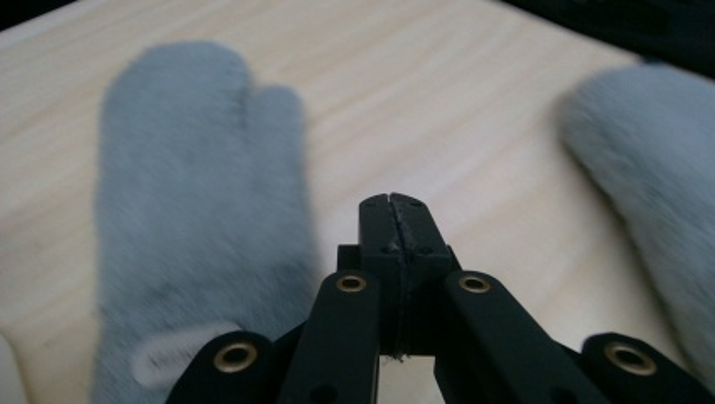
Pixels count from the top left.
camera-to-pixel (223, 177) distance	7.7 inches.
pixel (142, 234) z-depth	7.2 inches.
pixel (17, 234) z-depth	7.3 inches.
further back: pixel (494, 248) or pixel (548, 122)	Pixel (548, 122).
